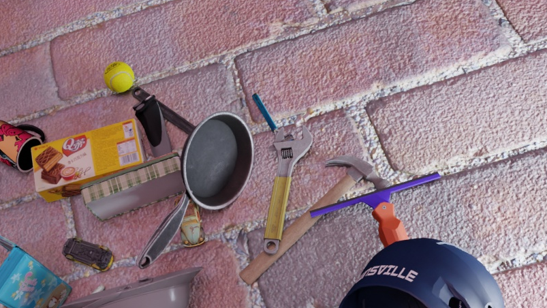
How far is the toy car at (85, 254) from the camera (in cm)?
124.0
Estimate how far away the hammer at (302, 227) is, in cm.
118.9
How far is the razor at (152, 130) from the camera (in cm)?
130.2
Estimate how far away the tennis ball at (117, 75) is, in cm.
136.2
